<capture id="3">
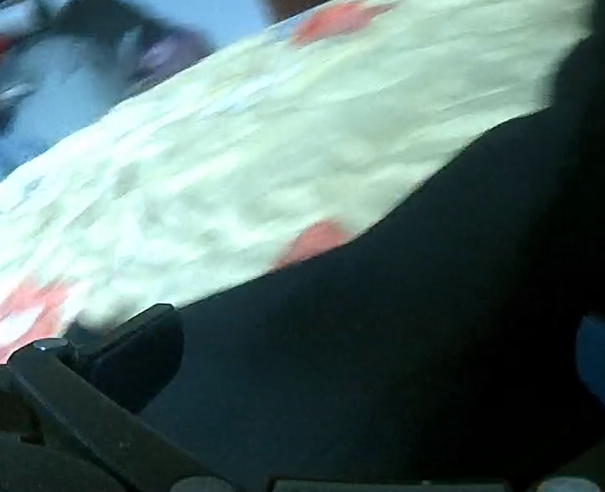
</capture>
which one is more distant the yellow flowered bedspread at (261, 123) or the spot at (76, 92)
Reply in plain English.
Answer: Of the two, the yellow flowered bedspread at (261, 123) and the spot at (76, 92), the farther is the spot at (76, 92).
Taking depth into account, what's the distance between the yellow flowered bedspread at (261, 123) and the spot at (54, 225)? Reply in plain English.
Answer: The direct distance between the yellow flowered bedspread at (261, 123) and the spot at (54, 225) works out to 7.1 in.
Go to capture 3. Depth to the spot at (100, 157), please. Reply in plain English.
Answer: From the lens, the spot at (100, 157) is about 21.8 in away.
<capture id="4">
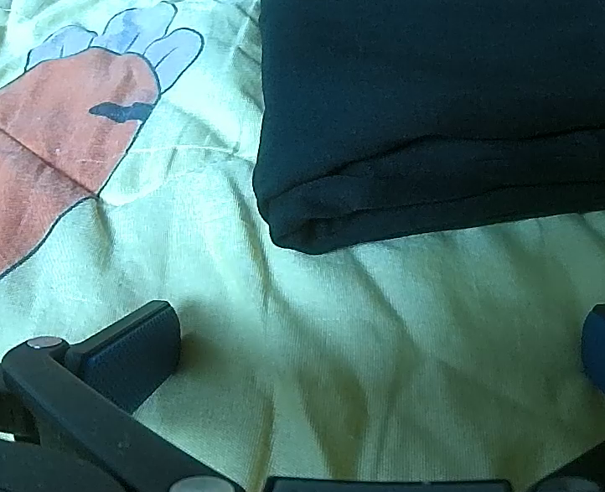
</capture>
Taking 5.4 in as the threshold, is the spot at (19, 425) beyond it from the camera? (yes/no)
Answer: No.
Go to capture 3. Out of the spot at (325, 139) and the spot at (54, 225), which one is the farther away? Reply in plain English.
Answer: When the spot at (325, 139) and the spot at (54, 225) are compared by camera distance, the farther is the spot at (54, 225).
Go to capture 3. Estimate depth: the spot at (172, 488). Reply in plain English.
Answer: The distance between the lens and the spot at (172, 488) is 2.7 in.
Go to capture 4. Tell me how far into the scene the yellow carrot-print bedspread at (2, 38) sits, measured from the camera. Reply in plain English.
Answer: Along the camera's viewing axis, the yellow carrot-print bedspread at (2, 38) is 10.6 in out.
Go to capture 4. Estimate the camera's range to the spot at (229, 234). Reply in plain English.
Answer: The depth of the spot at (229, 234) is 6.7 in.
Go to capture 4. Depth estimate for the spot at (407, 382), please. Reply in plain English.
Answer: The camera is separated from the spot at (407, 382) by 5.4 in.
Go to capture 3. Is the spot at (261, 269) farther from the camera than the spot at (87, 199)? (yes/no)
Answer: No.
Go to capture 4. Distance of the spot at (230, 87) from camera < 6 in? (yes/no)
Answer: No.
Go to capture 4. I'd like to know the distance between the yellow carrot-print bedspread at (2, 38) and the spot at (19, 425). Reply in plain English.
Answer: The estimated distance from the spot at (19, 425) to the yellow carrot-print bedspread at (2, 38) is 9.4 in.
